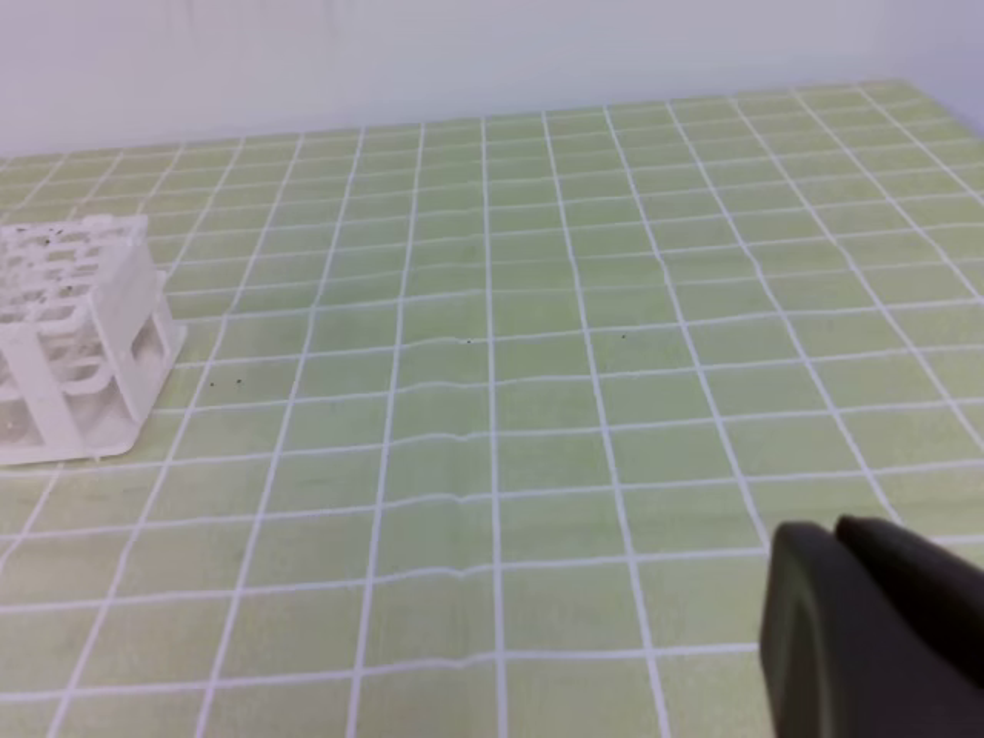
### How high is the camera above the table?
The camera is at 24.2 centimetres.

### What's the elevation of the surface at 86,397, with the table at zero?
Its height is 2.8 centimetres.

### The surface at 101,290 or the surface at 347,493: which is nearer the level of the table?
The surface at 347,493 is lower.

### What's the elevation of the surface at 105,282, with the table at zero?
Its height is 6.7 centimetres.

